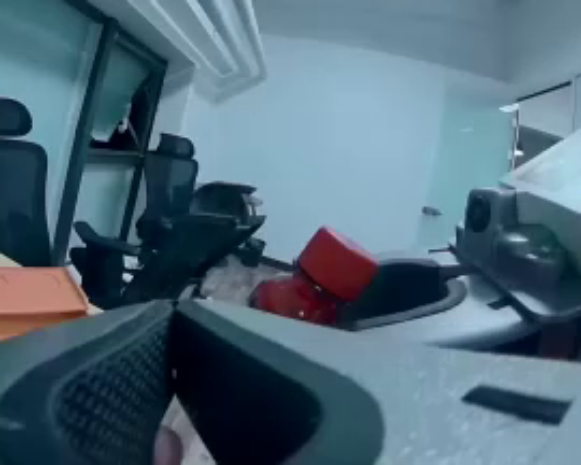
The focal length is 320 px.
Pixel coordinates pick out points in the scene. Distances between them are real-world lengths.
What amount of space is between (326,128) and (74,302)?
3158mm

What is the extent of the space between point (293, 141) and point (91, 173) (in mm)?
2056

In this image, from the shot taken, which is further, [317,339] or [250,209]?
[250,209]

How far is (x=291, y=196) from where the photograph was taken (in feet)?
11.165

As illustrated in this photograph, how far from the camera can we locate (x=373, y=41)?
324.9cm

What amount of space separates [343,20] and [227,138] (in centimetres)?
184.0

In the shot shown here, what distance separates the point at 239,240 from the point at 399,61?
2976 millimetres

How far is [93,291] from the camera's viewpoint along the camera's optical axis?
1.234 metres

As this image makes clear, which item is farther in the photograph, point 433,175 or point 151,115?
point 433,175

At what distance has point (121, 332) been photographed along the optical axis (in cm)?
8.3

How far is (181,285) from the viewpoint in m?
1.352

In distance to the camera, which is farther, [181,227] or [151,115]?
[151,115]

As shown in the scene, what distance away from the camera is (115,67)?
181.6 cm

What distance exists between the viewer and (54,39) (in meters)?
1.144

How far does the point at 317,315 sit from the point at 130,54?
2.457 m

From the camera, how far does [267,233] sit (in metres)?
3.448

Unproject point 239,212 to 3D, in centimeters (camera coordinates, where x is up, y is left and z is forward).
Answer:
(7.5, 18.8, 125.3)

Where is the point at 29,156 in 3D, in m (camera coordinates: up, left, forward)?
(0.257, 1.004, 0.969)

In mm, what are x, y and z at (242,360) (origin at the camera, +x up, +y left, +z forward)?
(-33, 11, 86)

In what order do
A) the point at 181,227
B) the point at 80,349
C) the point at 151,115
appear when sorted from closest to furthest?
the point at 80,349, the point at 181,227, the point at 151,115

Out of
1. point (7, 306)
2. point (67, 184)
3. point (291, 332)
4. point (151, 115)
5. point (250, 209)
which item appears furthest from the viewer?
point (151, 115)

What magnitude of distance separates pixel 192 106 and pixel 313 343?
2.851m

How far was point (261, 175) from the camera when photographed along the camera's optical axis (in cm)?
334.5
